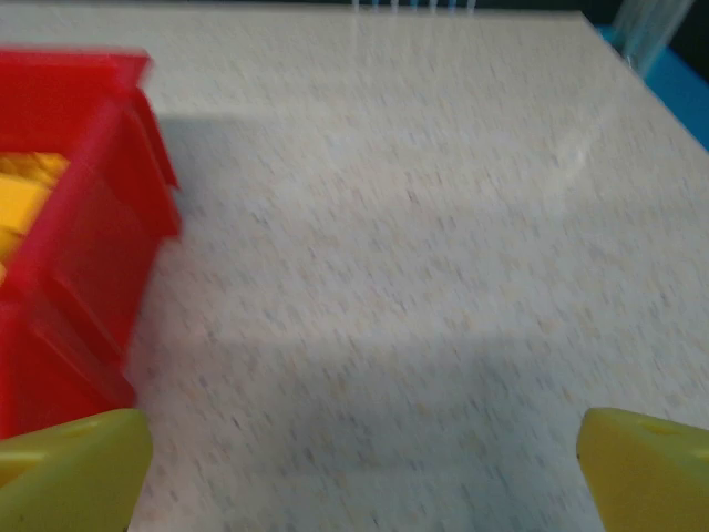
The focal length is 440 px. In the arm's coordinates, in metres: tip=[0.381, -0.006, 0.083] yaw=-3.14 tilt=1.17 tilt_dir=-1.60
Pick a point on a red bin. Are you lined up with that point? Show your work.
Red bin: pixel (80, 244)
Spot straight below the gripper: (348, 509)
Error right in the picture ≈ -0.090 m
Error up in the picture ≈ 0.062 m
Picture right, in the arm's axes = (cos(yaw), sin(yaw)) = (cos(-3.14), sin(-3.14)) = (-1.000, -0.002)
Picture up, in the arm's axes = (-sin(yaw), cos(yaw)) = (0.002, -1.000)
Move = error right × picture right + error up × picture up = -0.090 × (-1.000, -0.002) + 0.062 × (0.002, -1.000) = (0.090, -0.062) m
Goal = tip + move = (0.381, -0.006) + (0.090, -0.062) = (0.471, -0.068) m
Length of the move = √(0.090² + (-0.062)²) = 0.109 m
Lined up (within 0.02 m)? 0.109 ≥ 0.02, so no
